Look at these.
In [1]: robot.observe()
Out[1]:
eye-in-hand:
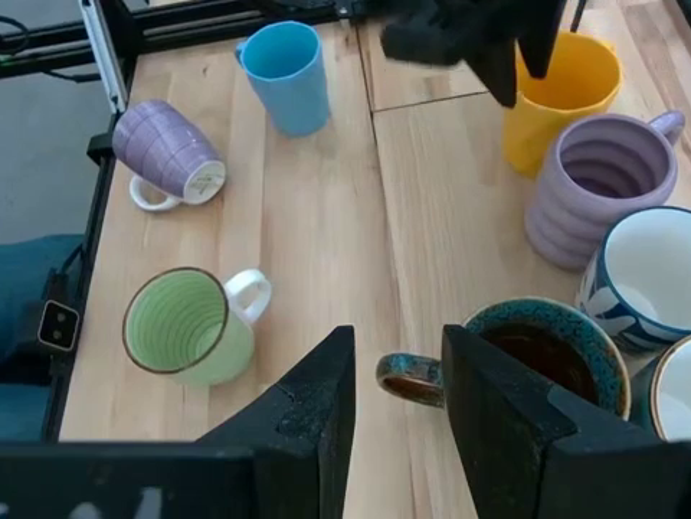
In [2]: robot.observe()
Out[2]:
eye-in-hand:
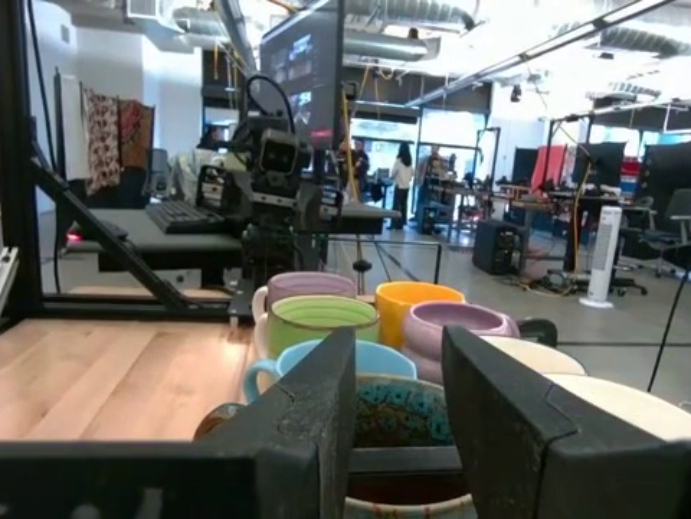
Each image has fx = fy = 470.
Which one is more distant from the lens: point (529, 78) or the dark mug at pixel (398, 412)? Point (529, 78)
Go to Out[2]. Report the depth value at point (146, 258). 98.9 cm
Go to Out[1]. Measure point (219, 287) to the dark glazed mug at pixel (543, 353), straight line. 24.2 cm
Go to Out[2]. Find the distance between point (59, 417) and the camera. 46.3 cm
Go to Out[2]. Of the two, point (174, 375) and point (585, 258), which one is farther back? Point (585, 258)
